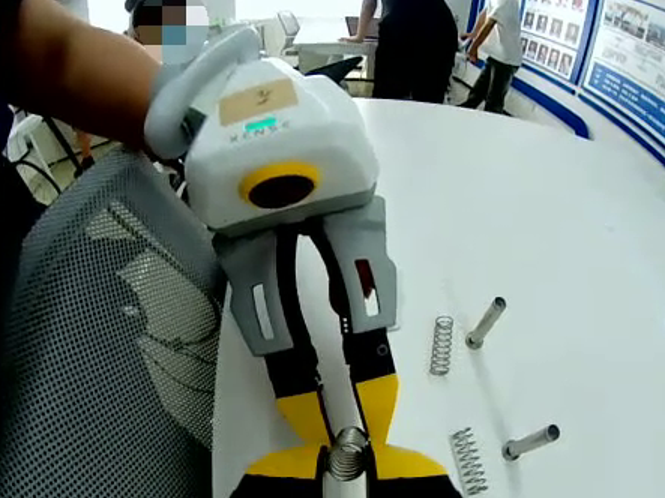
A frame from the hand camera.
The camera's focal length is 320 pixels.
Q: What's the as-the-crow-flies distance from the point at column 569, row 224 to the pins at column 488, row 321? (in mm) Answer in JSON.
A: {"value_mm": 312}
Q: For this image, determine the depth of the pins at column 488, row 321. (in mm) Answer in JSON.
A: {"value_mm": 219}
Q: Say the depth of the point at column 367, row 194. (in mm) Answer in JSON.
A: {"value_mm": 134}
